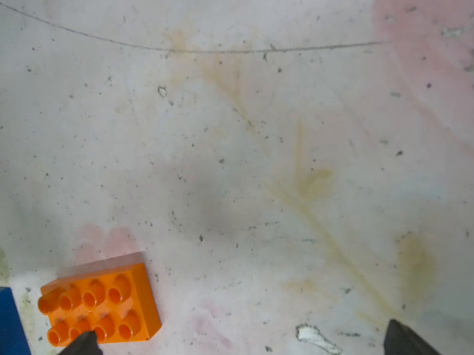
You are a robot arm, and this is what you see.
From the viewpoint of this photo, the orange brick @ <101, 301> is 5.6 in away.
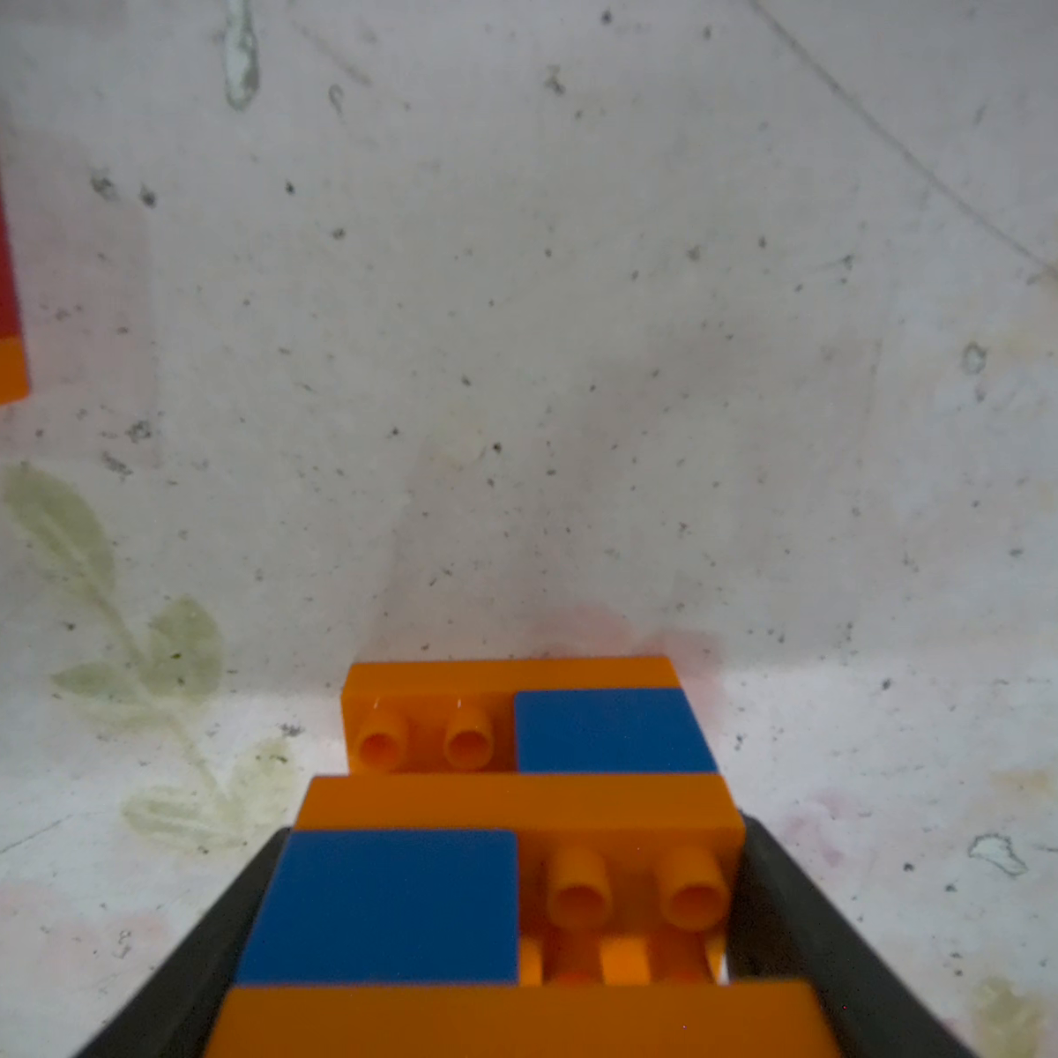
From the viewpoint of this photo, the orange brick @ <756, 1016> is 2.4 in away.
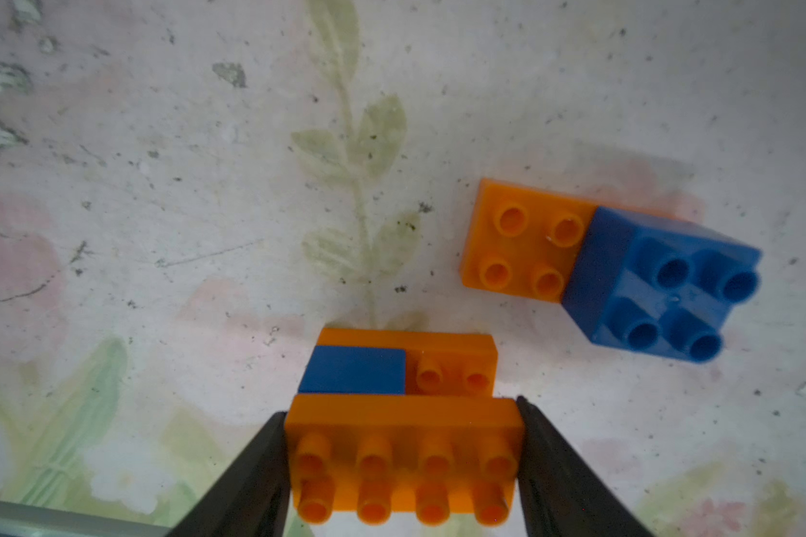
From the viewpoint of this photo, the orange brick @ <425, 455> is 3.2 in away.
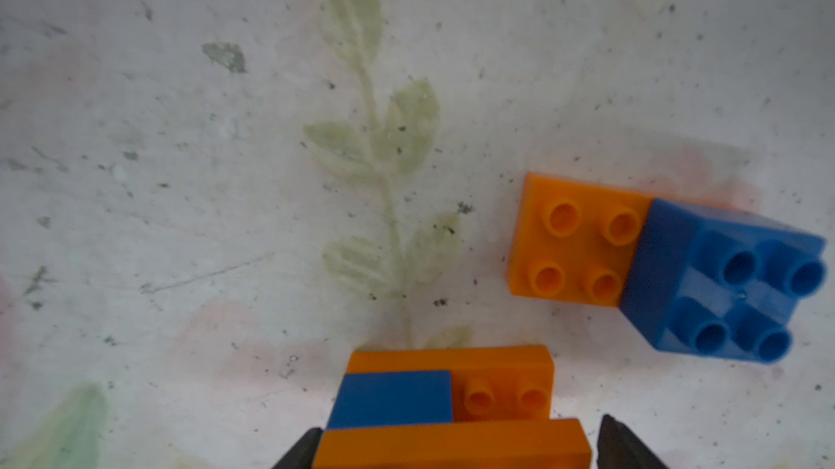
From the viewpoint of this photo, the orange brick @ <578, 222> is 3.5 in away.
